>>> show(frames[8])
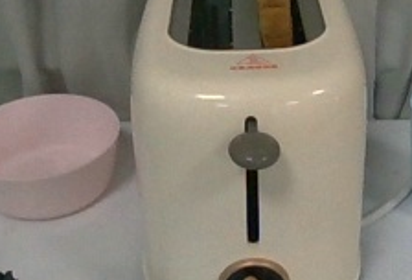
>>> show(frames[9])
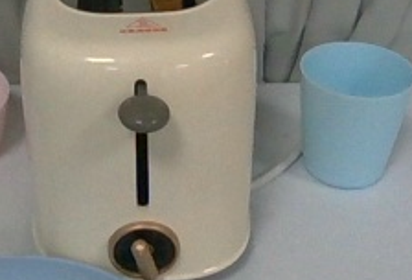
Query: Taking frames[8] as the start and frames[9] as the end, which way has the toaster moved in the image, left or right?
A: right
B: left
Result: B: left
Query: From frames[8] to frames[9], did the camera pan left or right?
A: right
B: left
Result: A: right
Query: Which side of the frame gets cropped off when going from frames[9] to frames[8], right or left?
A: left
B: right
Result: B: right
